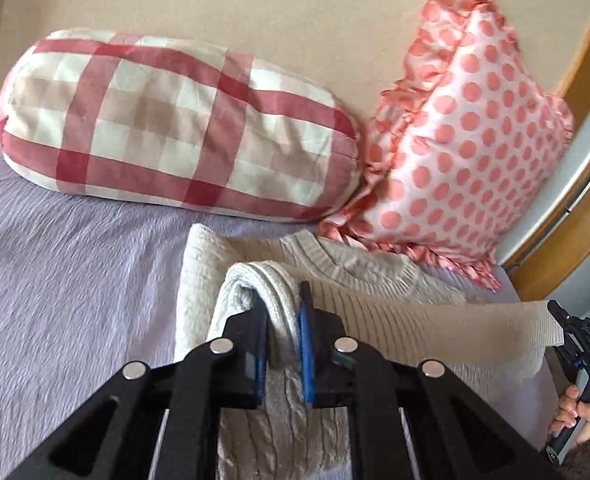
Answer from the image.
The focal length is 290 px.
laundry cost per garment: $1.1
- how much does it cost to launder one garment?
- it costs $1.1 per garment.
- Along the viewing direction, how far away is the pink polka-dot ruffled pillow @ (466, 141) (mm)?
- Looks like 323 mm.
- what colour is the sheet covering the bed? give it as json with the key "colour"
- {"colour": "lavender"}
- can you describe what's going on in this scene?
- black robot grippers are working with a cream knitted garment on a bed, with one pinching up a fold and another holding an end out at the right. two patterned pillows rest at the back against a beige surface, and part of a person's hand shows at the right edge.
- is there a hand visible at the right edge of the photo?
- yes, part of a hand is visible at the right edge.
